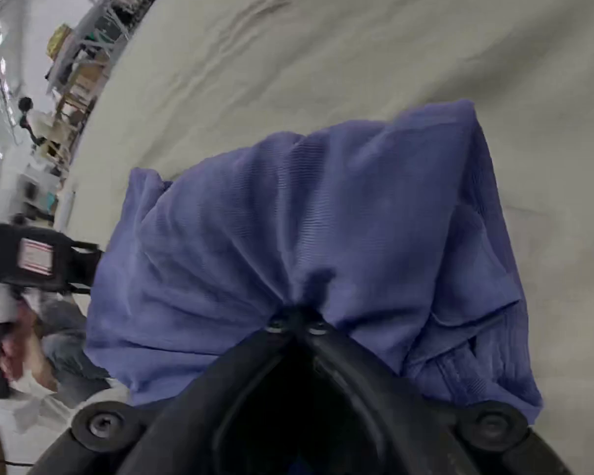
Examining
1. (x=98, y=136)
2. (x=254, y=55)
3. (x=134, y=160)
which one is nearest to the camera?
(x=254, y=55)

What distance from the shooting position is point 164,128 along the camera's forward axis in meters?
0.270

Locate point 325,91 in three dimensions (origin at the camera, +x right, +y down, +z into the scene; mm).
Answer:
(16, -82, 143)

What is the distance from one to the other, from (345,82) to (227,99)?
11.2cm

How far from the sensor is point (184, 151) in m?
0.226

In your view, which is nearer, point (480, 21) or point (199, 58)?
point (480, 21)

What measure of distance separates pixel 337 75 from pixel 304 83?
24mm

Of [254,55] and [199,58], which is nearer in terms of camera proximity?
[254,55]

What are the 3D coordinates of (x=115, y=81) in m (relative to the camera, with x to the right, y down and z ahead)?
(-0.571, -0.457, 0.649)

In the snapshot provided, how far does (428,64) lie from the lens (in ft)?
0.353

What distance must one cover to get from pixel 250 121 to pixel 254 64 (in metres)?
0.060

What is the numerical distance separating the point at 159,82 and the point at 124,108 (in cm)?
16.8

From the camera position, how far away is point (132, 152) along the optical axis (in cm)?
32.6

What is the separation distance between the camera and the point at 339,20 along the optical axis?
148mm

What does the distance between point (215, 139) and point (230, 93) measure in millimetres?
44

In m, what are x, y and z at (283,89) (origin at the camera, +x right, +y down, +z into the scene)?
(-0.009, -0.096, 0.165)

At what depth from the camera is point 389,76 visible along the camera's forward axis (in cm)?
11.9

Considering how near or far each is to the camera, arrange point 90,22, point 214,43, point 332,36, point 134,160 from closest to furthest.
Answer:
point 332,36 < point 214,43 < point 134,160 < point 90,22

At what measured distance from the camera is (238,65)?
8.15 inches

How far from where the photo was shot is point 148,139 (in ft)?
0.968

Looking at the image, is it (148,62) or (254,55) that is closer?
(254,55)

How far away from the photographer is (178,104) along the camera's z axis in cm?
26.4
